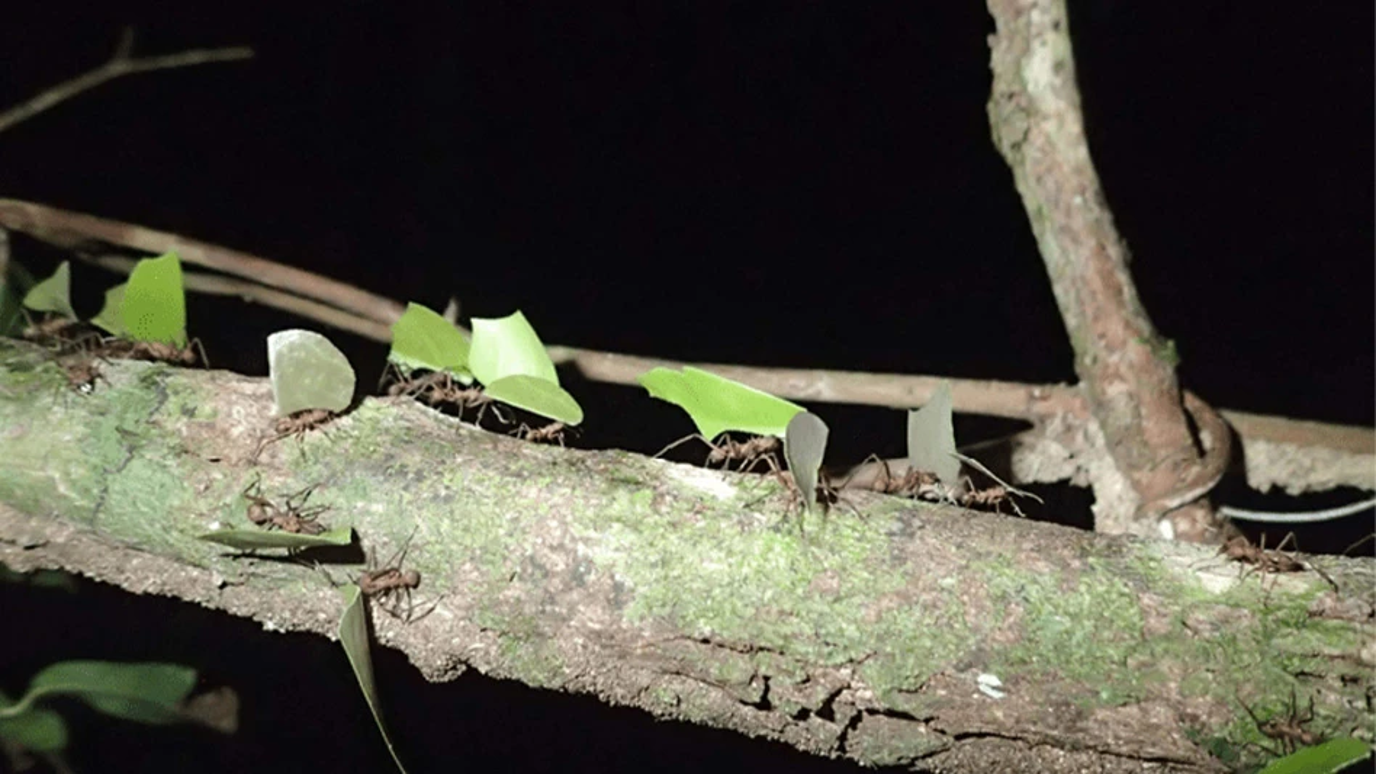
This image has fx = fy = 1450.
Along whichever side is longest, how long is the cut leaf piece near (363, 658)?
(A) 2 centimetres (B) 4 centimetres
(A) 2 centimetres

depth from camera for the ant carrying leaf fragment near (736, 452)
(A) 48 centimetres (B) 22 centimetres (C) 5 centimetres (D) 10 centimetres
(B) 22 centimetres

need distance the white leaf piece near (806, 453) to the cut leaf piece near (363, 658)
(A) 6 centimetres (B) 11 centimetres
(A) 6 centimetres

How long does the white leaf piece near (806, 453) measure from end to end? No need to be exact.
1 centimetre.

